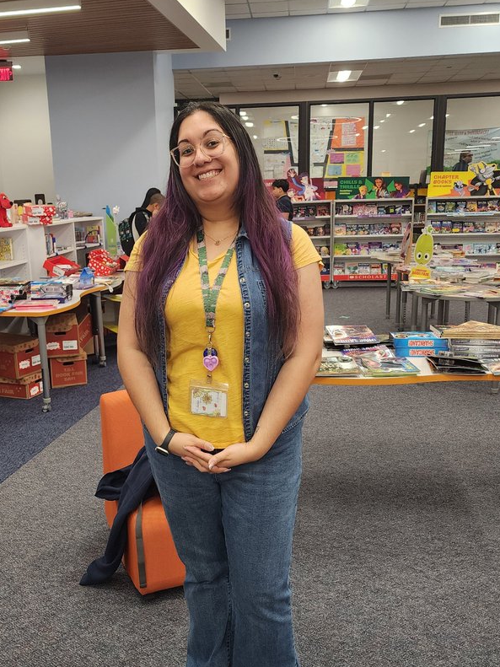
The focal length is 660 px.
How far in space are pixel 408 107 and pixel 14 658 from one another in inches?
583

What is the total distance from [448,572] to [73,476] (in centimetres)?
203

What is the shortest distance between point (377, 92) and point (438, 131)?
2151 mm

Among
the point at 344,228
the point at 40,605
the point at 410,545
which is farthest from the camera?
the point at 344,228

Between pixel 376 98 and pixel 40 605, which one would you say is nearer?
pixel 40 605

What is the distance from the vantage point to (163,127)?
8.98 meters

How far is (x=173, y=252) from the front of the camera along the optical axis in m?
1.55

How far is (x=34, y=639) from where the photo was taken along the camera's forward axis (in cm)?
224

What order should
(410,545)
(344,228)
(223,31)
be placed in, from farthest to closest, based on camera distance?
(344,228) → (223,31) → (410,545)

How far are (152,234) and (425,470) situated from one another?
267 cm

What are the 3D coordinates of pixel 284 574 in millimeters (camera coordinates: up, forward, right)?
(-600, 1633, 85)

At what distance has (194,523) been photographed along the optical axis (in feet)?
5.28

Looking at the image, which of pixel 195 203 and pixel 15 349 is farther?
pixel 15 349

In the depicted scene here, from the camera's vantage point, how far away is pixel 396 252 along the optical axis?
8.91 meters

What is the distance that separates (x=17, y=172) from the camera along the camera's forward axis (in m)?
12.2

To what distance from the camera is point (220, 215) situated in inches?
62.4

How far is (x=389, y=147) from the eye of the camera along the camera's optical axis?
15252 millimetres

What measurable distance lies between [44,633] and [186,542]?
1.00 metres

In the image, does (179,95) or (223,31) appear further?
(179,95)

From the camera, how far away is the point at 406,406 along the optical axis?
4.95m

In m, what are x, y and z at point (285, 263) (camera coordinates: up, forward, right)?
(0.16, 1.50, 0.08)

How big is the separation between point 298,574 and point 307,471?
1.07 metres

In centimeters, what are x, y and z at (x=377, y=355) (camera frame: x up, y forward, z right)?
(-10, 314, 59)
